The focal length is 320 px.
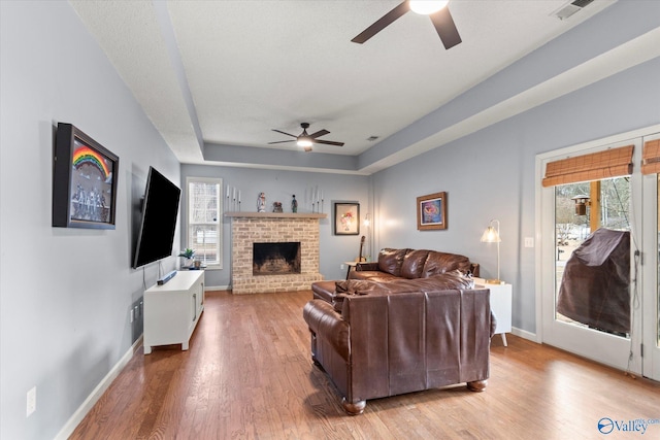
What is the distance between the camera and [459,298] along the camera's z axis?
2365mm

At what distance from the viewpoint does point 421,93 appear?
3979 millimetres

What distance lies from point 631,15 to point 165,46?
340 cm

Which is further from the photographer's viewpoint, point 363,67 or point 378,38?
point 363,67

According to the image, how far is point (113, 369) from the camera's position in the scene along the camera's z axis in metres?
2.71

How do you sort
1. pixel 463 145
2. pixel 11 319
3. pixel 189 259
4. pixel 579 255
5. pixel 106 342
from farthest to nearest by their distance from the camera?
pixel 189 259 → pixel 463 145 → pixel 579 255 → pixel 106 342 → pixel 11 319

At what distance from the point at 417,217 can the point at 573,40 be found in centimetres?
352

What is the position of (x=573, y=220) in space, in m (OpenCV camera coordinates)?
(2.48, 0.00, 3.25)

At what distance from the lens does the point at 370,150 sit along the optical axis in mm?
6641

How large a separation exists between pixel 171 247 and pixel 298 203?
10.1 ft

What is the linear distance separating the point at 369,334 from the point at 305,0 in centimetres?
244

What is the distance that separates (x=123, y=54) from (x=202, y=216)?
440cm

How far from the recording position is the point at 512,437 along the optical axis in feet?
6.31

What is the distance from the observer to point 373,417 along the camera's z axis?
6.98 feet

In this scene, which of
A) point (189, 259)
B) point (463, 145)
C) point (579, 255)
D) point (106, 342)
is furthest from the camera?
point (189, 259)

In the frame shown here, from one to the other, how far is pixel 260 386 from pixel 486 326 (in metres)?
1.84

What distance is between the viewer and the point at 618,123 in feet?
9.32

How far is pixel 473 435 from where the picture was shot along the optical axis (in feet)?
6.39

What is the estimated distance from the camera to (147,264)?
3.62m

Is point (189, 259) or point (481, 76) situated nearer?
point (481, 76)

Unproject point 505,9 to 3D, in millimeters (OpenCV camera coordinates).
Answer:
(1356, -1623, 2463)

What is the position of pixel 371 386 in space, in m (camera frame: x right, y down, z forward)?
(0.28, 1.13, 2.17)

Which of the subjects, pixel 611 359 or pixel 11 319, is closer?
pixel 11 319
